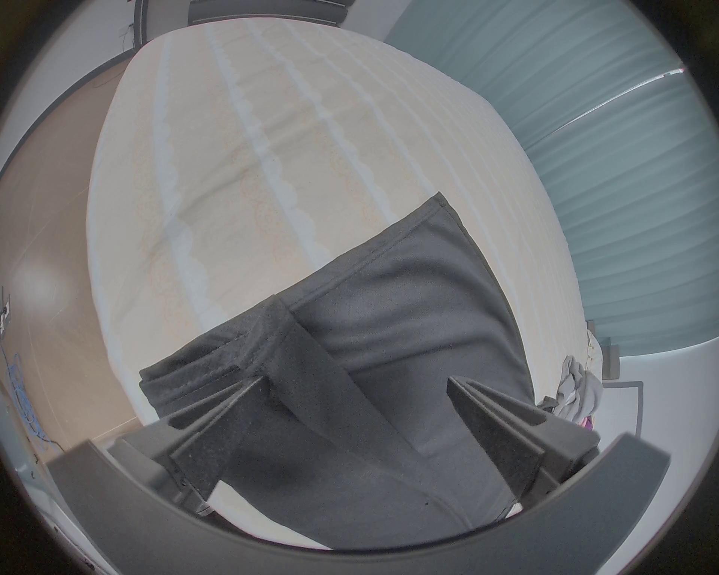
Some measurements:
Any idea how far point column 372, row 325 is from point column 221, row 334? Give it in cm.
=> 9.7 cm
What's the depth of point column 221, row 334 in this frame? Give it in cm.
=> 9.6 cm
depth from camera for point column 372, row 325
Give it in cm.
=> 13.5 cm
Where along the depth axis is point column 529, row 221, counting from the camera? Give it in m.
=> 0.358 m
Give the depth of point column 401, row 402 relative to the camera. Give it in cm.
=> 13.3 cm
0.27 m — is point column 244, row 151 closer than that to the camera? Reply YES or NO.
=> YES
